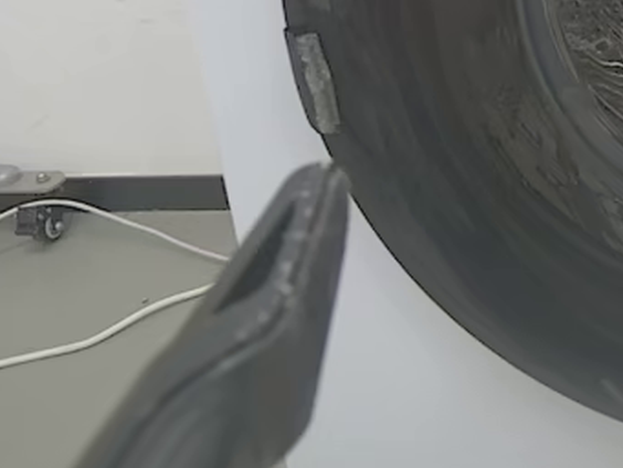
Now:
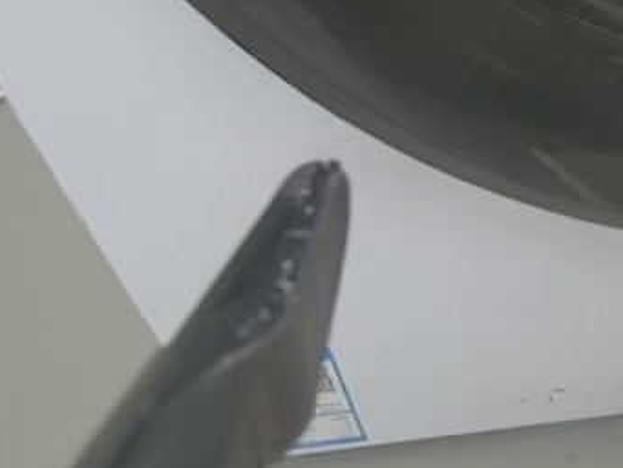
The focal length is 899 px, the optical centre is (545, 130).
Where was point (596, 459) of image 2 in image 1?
out of view
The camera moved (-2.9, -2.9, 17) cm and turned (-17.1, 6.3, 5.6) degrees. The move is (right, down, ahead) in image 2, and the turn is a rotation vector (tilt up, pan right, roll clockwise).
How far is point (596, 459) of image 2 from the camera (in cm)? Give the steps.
Match in image 1: out of view, so can't triangulate
Depth ≈ 53.4 cm
